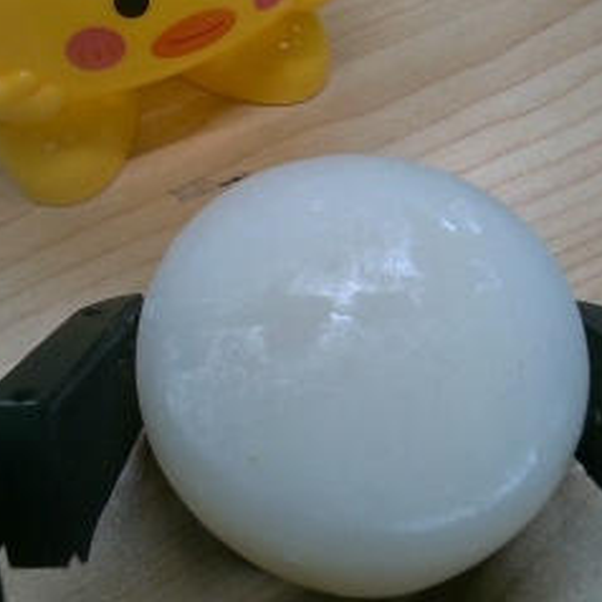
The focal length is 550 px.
<question>Not the length, the width: how wide is the white ball located at (362, 352), in meters? A rough figure will do.</question>
<answer>0.06 m</answer>
<question>Depth to the white ball located at (362, 352), please. [meters] A rough figure will do.</question>
<answer>0.07 m</answer>
